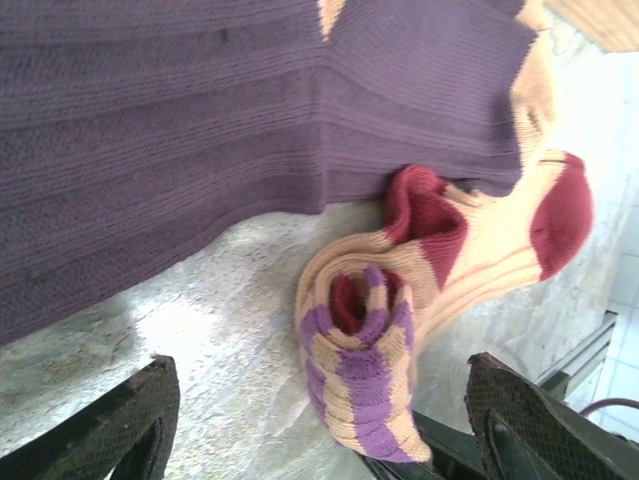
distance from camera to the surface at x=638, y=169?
About 42.8 centimeters.
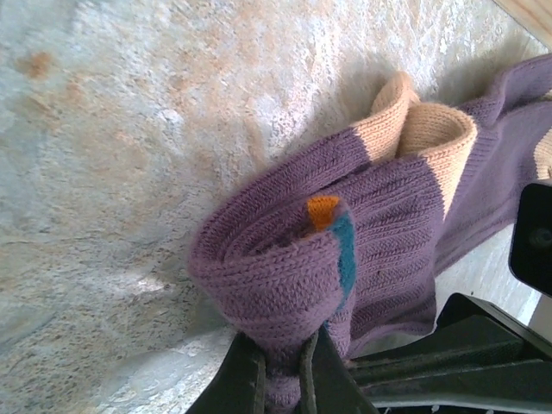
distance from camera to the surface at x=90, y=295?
About 7.6 centimeters.
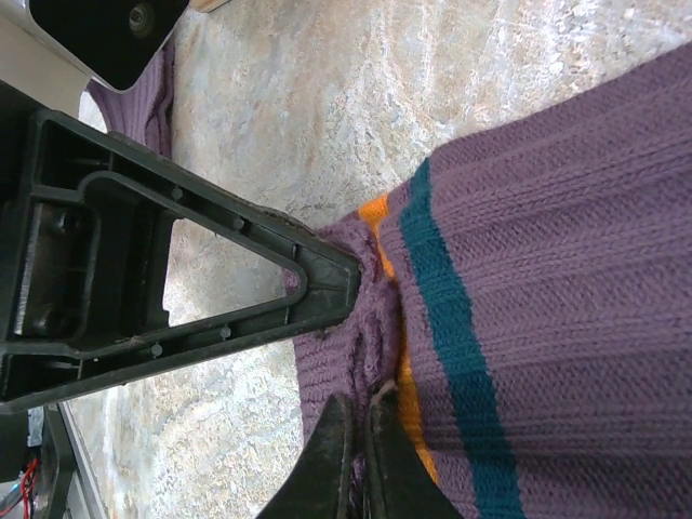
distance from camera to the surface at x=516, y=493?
About 7.4 centimeters.
